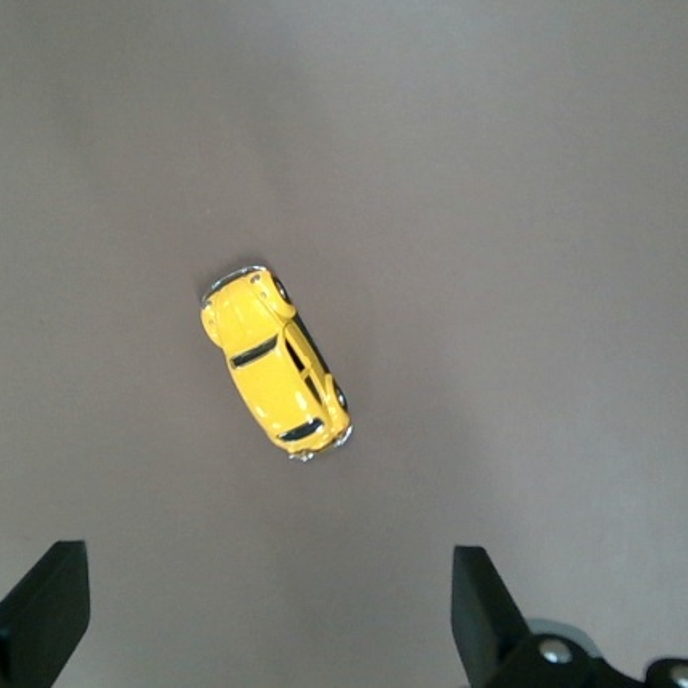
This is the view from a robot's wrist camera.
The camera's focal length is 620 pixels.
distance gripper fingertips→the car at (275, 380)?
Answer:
The distance separating the car at (275, 380) from the fingertips is 6.3 in.
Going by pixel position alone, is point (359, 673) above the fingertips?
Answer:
No.
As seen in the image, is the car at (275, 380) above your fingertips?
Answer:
Yes.
